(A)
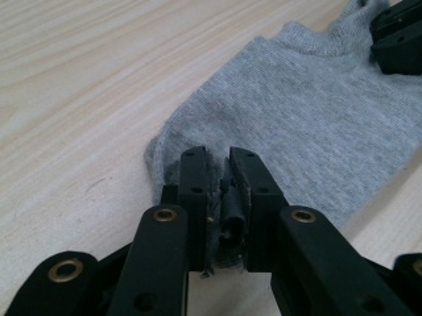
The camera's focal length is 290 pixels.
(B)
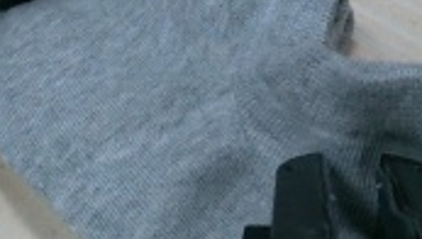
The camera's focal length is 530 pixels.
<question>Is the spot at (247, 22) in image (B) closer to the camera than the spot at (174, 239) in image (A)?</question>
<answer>No.</answer>
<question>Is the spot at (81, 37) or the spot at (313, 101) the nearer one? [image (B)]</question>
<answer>The spot at (313, 101).</answer>
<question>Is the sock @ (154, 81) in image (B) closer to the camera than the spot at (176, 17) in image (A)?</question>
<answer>Yes.</answer>
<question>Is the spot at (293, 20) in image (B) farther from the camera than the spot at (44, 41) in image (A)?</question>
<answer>No.</answer>
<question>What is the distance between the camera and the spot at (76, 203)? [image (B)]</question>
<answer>10.9 cm.</answer>
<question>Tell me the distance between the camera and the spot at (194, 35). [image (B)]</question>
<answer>13.5 cm.</answer>
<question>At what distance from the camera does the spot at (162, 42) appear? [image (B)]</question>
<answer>13.7 cm.</answer>
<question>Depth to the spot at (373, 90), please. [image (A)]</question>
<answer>13.9 cm.</answer>
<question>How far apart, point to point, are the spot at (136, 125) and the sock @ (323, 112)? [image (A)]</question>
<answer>8.4 cm.</answer>
